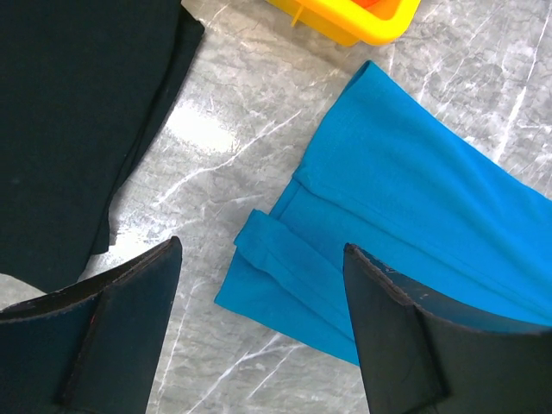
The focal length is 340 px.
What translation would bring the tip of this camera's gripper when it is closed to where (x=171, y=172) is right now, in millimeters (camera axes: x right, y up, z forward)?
(-72, 45, 103)

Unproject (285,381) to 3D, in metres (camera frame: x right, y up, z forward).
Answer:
(0.009, -0.149, 0.290)

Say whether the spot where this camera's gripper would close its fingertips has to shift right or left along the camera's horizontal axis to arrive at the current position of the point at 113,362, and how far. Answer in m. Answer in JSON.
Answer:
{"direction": "left", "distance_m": 0.037}

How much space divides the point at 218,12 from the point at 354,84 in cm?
11.5

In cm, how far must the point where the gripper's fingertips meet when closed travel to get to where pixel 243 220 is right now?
11.9

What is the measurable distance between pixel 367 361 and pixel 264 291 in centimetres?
16.7

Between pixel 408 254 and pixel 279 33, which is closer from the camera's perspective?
pixel 279 33

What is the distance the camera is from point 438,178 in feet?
0.933

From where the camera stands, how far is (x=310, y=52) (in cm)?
25.8

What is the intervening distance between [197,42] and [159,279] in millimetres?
182

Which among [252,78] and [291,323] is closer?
[252,78]

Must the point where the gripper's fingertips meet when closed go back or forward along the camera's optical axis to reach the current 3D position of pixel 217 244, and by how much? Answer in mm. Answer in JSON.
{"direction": "forward", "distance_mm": 116}

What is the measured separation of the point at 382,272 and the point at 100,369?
0.083 meters

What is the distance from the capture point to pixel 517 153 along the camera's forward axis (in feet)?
0.986

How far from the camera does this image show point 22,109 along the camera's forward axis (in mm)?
213

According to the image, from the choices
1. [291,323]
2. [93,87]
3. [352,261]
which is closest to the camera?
[352,261]

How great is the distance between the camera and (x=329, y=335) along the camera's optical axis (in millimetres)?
288

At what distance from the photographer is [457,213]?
11.53 inches

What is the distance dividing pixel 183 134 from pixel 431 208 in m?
0.214

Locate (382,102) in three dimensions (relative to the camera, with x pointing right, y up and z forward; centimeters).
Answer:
(8.6, 8.5, 26.8)

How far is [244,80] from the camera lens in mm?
253

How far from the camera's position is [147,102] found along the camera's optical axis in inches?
8.78

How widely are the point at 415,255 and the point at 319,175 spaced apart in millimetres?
112

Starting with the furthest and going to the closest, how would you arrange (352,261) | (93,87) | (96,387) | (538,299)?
(538,299)
(93,87)
(352,261)
(96,387)

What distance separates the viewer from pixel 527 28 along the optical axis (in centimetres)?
28.7

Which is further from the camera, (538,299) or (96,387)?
(538,299)

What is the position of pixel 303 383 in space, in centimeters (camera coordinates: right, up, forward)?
(2.5, -15.2, 29.3)
